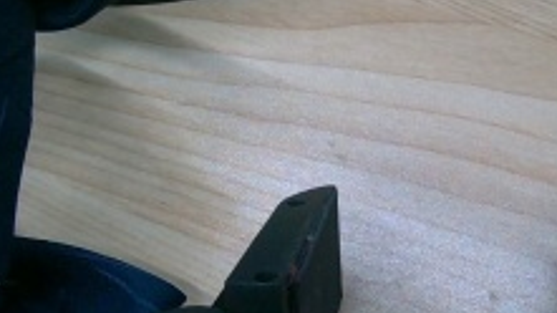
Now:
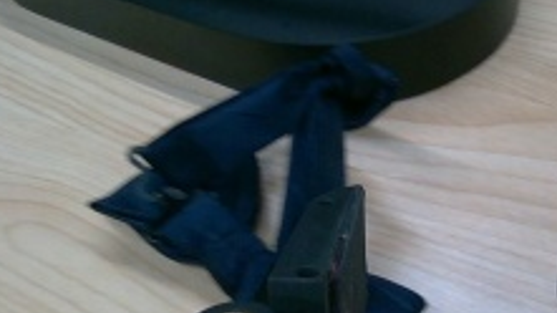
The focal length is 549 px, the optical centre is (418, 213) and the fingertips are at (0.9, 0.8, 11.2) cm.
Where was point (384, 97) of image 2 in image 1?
out of view
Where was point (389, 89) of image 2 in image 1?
out of view
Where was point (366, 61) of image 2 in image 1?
out of view
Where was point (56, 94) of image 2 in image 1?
out of view
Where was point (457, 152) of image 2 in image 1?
[279, 66]
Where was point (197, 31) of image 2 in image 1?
out of view
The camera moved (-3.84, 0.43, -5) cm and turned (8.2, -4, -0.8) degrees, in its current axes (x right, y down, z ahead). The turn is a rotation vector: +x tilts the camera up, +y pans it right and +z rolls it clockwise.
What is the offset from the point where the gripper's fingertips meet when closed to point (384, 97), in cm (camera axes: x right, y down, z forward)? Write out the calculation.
Match in image 1: out of view, so can't triangulate
Depth ≈ 15.3 cm
Right of the camera = (x - centre x) · depth / focal length = (384 - 418) · 15.3 / 549 = -0.9 cm
Down from the camera = (y - centre y) · depth / focal length = (97 - 213) · 15.3 / 549 = -3.2 cm
Offset = (right, down, depth) - fingertips = (-0.9, -3.2, 15.3) - (0.9, 0.8, 11.2) = (-1.8, -4.0, 4.1) cm
Would closing now pinch that exact spot? no
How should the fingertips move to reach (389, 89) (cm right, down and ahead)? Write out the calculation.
Match in image 1: out of view, so can't triangulate
Depth ≈ 15.3 cm
Right of the camera = (x - centre x) · depth / focal length = (389 - 418) · 15.3 / 549 = -0.8 cm
Down from the camera = (y - centre y) · depth / focal length = (89 - 213) · 15.3 / 549 = -3.5 cm
Offset = (right, down, depth) - fingertips = (-0.8, -3.5, 15.3) - (0.9, 0.8, 11.2) = (-1.7, -4.3, 4.1) cm
Would closing now pinch that exact spot? no
